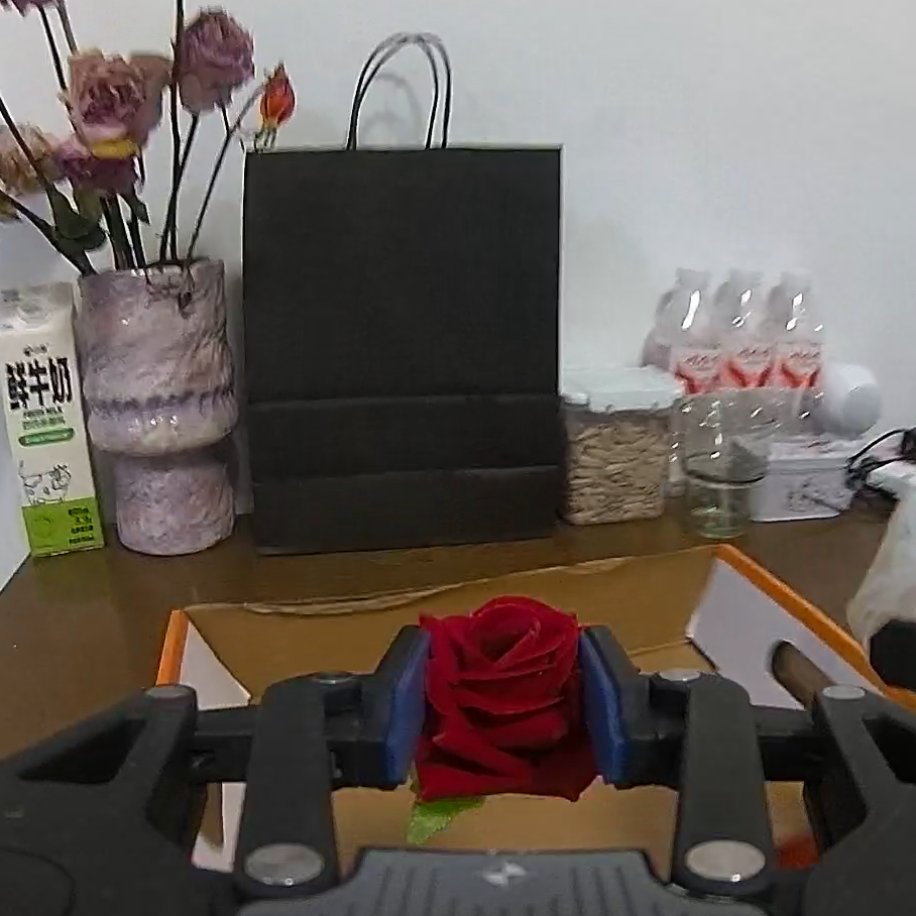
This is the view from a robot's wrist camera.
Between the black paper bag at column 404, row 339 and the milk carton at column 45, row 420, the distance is 0.32 m.
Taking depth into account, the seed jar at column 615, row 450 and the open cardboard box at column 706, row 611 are 0.22 m apart.
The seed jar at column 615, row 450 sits 0.66 m from the camera.
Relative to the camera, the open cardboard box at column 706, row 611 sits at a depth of 0.47 m.
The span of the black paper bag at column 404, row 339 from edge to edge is 0.25 m.
